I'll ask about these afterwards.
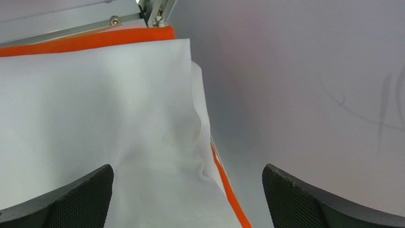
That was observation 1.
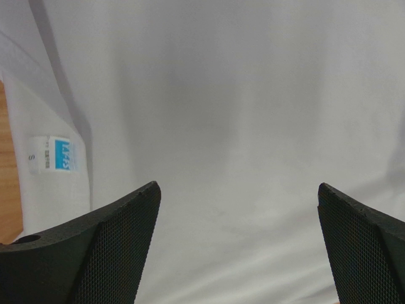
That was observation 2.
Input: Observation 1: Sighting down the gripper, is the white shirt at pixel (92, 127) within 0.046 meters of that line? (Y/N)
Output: N
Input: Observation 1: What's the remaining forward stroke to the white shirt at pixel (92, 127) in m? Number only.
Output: 0.042
